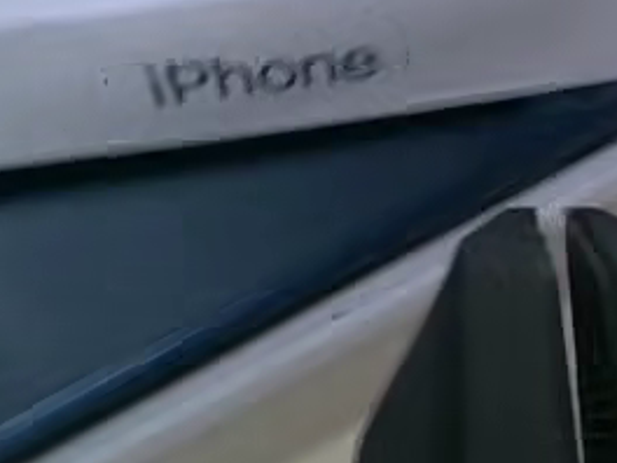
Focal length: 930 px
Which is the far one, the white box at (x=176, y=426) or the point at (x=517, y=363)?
the white box at (x=176, y=426)
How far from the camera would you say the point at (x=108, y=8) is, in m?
0.101 metres
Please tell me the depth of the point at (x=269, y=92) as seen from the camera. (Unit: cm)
11.1 centimetres
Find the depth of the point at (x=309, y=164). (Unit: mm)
118 millimetres
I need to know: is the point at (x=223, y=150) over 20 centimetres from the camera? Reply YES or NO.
NO
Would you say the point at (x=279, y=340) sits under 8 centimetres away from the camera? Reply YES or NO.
NO
